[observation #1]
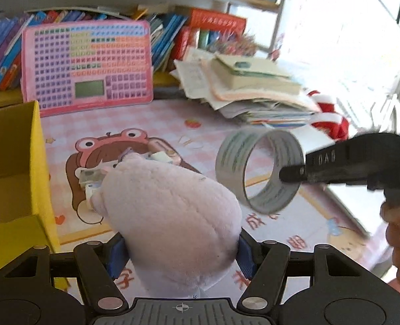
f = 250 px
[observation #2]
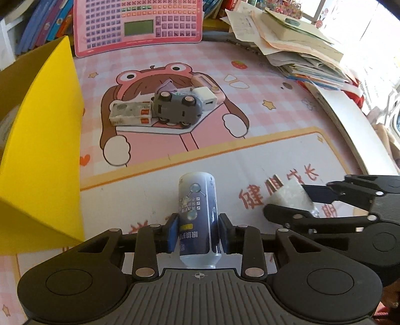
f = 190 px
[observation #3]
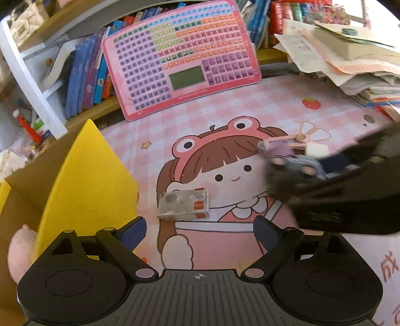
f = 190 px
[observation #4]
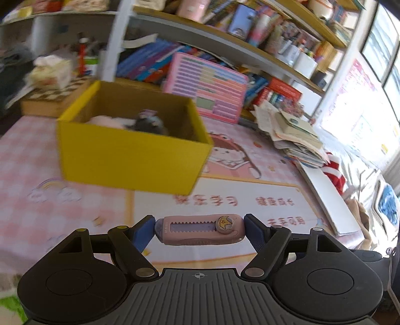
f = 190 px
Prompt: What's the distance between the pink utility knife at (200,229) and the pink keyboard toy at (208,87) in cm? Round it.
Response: About 63 centimeters.

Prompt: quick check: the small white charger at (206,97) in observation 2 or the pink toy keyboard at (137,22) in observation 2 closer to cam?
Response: The small white charger.

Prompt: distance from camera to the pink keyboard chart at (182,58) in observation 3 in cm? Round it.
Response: About 33 centimeters.

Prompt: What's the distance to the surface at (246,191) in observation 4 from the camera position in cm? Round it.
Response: About 43 centimeters.

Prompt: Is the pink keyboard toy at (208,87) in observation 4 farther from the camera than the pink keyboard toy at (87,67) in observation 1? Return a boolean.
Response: True

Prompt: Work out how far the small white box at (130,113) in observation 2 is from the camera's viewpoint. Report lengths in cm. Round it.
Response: About 22 centimeters.

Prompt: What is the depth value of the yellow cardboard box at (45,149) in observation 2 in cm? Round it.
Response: About 10 centimeters.

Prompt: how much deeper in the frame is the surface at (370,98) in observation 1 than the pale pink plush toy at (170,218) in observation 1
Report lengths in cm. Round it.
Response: About 141 centimeters.

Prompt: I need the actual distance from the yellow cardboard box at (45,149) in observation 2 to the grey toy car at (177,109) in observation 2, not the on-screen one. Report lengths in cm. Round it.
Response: About 15 centimeters.

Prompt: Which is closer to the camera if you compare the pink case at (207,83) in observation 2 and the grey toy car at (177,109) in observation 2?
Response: The grey toy car.

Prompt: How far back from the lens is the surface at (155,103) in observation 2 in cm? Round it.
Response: About 21 centimeters.

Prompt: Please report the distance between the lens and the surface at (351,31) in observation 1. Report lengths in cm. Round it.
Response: About 131 centimeters.

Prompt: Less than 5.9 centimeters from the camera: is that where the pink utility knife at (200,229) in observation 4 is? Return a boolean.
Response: False

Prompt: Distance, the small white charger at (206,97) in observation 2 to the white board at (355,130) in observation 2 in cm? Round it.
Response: About 34 centimeters.

